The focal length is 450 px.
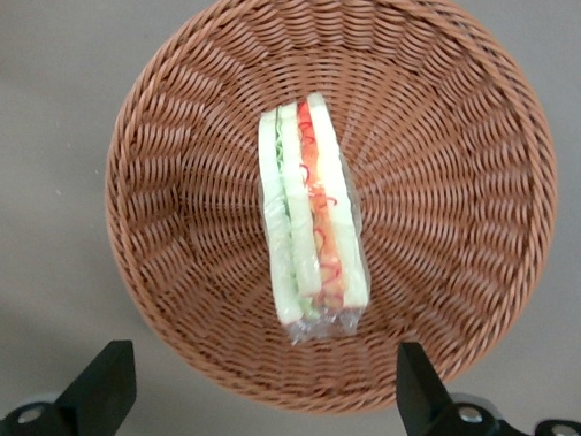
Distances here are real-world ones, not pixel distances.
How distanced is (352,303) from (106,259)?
22.7cm

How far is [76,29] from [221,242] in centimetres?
19.0

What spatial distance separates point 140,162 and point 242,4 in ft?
0.401

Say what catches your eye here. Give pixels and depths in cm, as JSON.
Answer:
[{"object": "sandwich", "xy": [311, 218], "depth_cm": 24.3}, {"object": "basket", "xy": [449, 154], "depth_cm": 31.6}]

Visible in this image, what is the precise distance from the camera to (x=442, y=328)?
0.319 m

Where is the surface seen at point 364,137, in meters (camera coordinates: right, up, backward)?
(0.052, 0.057, -0.315)

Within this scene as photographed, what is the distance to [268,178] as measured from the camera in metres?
0.265

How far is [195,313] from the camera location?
0.330 m

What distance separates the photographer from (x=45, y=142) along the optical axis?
0.347 m

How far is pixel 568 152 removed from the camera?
1.066 feet

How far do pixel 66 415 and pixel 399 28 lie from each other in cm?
26.8

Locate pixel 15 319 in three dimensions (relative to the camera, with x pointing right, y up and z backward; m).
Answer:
(-0.229, -0.084, -0.378)

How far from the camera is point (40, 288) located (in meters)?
0.371

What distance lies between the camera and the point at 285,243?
24.0 centimetres

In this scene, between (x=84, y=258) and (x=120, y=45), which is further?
(x=84, y=258)

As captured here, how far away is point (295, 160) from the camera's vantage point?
265 mm

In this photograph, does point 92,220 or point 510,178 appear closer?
point 510,178
